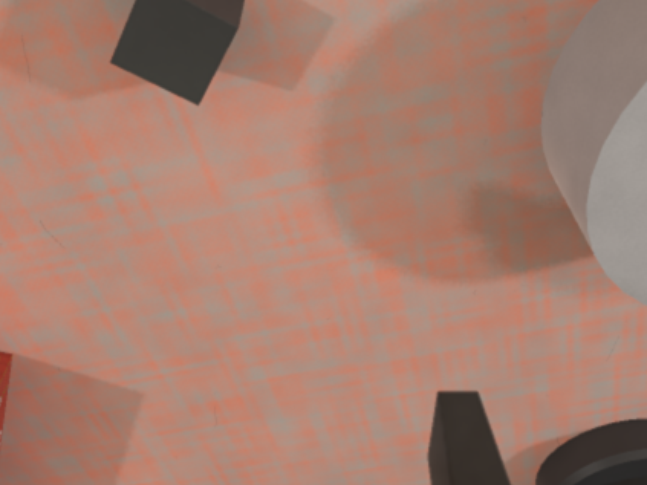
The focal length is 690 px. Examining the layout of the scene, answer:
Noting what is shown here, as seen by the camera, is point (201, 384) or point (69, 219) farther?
point (201, 384)

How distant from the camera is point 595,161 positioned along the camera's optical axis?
0.621 feet

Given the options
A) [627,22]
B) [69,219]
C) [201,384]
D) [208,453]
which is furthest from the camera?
[208,453]

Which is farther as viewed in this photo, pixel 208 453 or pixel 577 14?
pixel 208 453

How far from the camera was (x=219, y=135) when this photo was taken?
0.235m

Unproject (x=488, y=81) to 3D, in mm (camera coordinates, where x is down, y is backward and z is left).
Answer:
(-53, -225, -54)

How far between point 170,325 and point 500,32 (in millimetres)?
173

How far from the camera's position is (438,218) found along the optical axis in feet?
0.848

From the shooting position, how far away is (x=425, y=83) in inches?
8.86

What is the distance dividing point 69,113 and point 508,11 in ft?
0.477

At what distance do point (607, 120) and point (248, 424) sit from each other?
22.1cm

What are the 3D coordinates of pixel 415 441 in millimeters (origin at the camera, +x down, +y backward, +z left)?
(99, -343, -46)

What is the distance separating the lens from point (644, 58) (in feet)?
0.587

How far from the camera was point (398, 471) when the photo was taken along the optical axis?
1.176 ft

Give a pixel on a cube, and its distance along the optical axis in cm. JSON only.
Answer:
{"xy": [179, 29], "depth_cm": 18.5}

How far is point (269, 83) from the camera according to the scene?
0.734ft

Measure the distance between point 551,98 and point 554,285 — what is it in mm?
89

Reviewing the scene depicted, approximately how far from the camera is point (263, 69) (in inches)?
8.69
